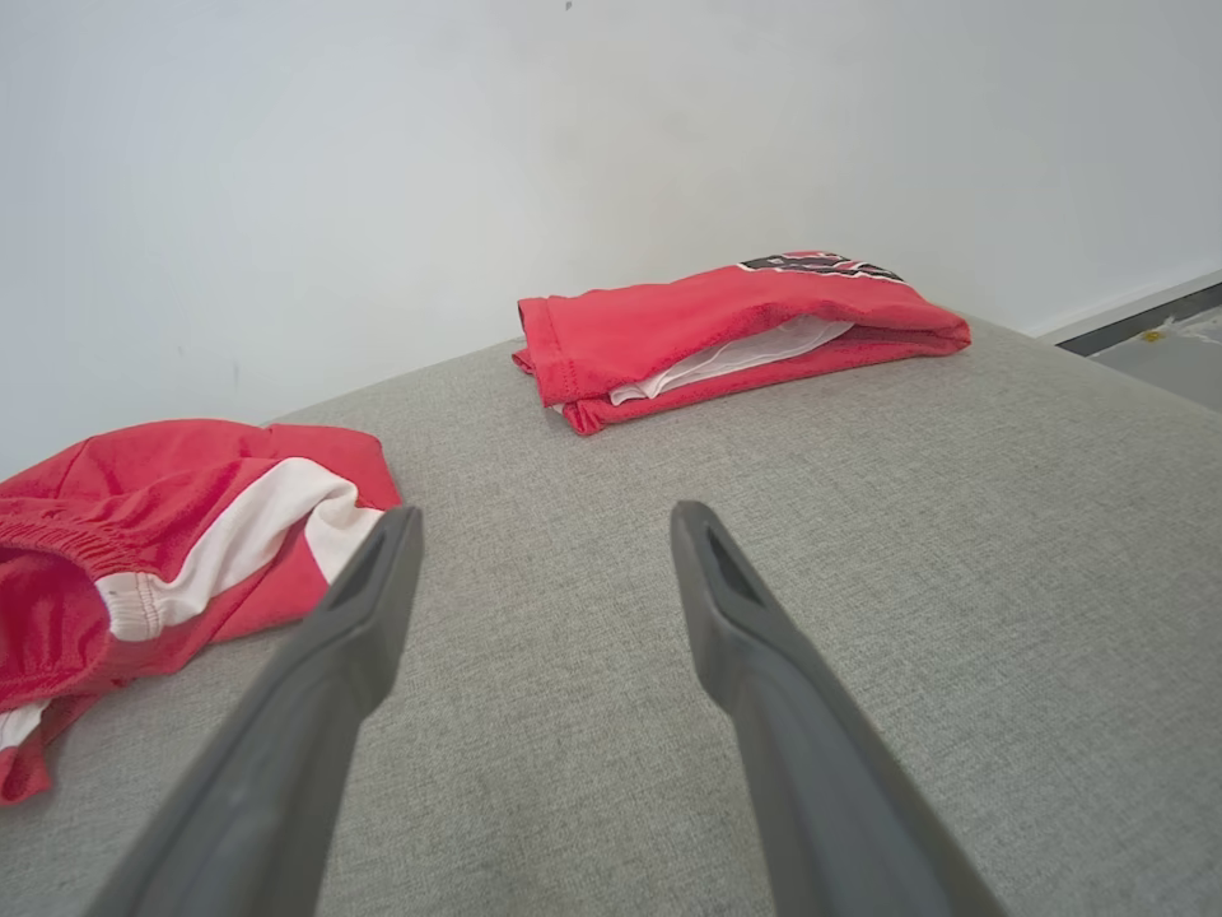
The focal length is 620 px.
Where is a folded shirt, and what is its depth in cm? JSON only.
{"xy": [733, 325], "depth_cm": 29.3}
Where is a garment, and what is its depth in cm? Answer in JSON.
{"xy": [70, 535], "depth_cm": 21.7}
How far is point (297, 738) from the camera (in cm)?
6.6
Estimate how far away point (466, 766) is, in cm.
18.0
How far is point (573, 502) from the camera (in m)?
0.262
